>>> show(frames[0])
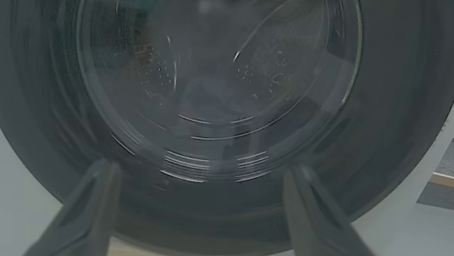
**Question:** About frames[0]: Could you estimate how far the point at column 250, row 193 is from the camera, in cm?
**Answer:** Approximately 47.8 centimetres

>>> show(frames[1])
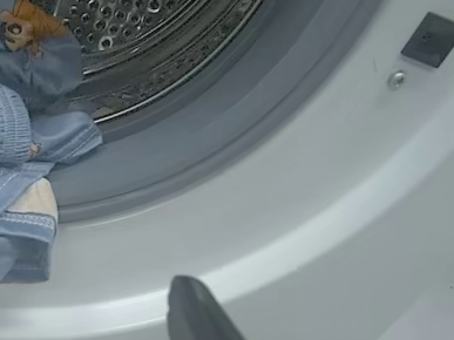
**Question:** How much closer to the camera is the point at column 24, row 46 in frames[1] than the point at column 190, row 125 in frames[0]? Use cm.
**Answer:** 18.6 centimetres

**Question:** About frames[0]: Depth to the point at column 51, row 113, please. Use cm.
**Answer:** Approximately 40.9 centimetres

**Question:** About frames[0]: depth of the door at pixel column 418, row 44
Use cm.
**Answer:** Approximately 40.8 centimetres

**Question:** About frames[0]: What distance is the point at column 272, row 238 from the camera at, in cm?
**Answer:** Approximately 47.4 centimetres

